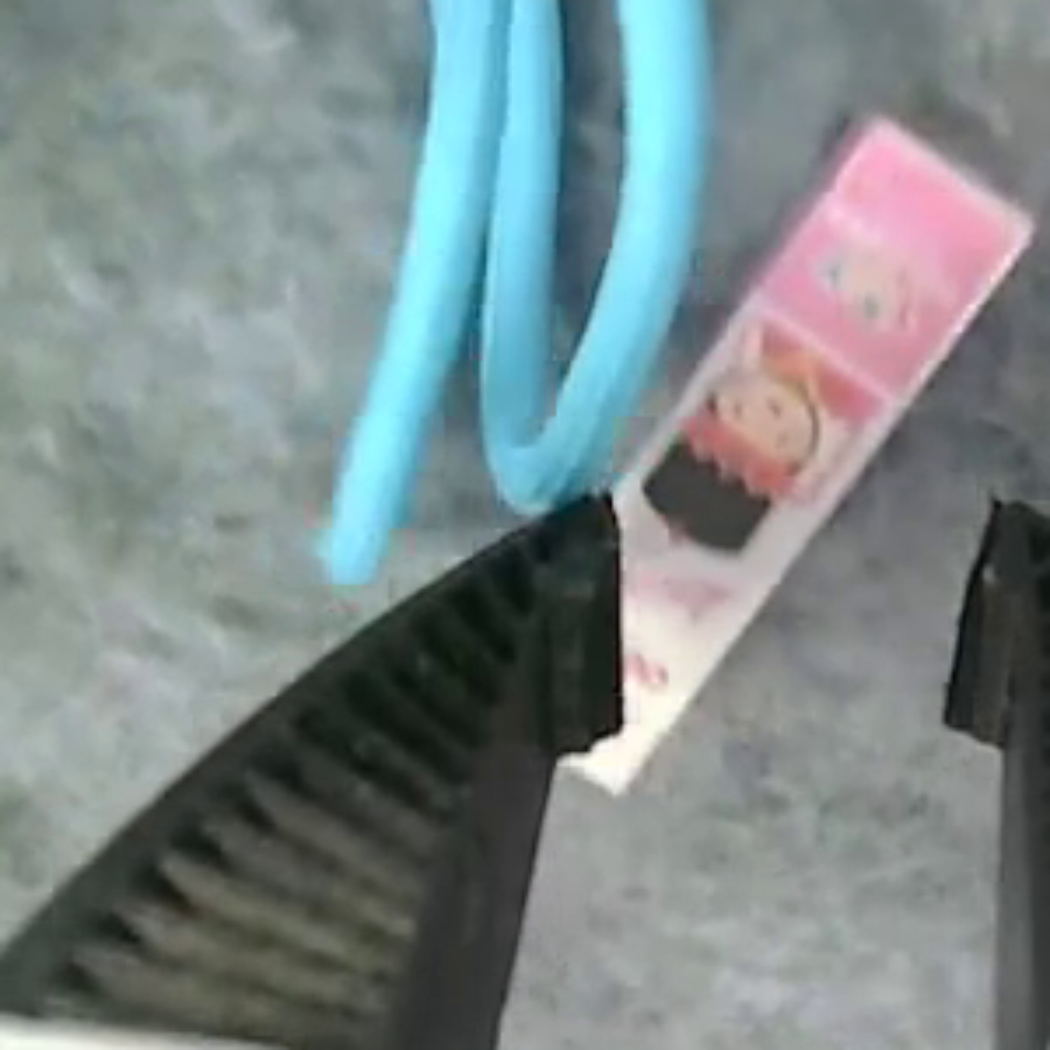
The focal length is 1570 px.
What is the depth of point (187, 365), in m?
0.143
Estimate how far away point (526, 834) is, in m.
0.108
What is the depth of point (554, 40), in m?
0.134
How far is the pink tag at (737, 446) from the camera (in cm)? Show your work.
Physical size ≈ 1.5 cm
Edges: (677, 405), (832, 513)
Apparent size = √((832 − 677)² + (513 − 405)²) = 189 px
Distance = focal length × physical size ÷ apparent size = 1570 × 1.5 ÷ 189 = 12.5 cm
